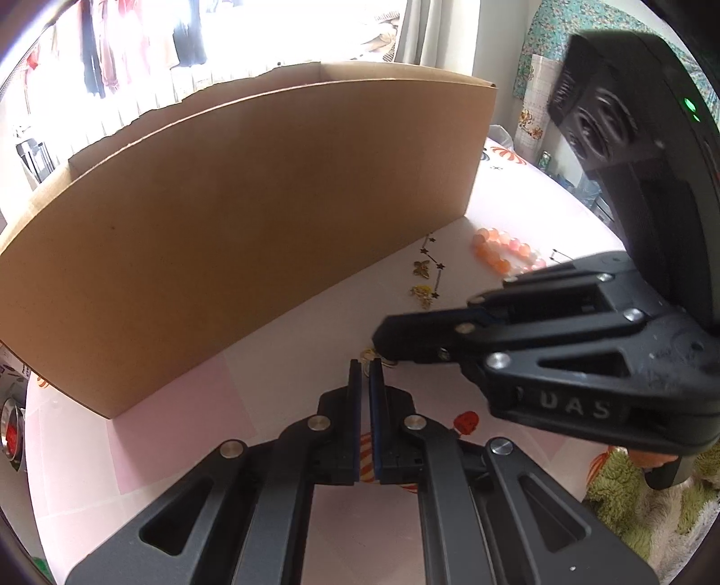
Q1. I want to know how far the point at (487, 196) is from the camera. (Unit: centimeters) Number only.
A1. 23.9

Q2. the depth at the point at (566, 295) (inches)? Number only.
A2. 3.7

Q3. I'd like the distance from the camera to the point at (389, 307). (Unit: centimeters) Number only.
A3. 15.2

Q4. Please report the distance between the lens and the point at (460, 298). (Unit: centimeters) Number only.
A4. 15.8

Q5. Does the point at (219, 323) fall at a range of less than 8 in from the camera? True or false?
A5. true

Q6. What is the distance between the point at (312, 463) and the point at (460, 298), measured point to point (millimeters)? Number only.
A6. 124

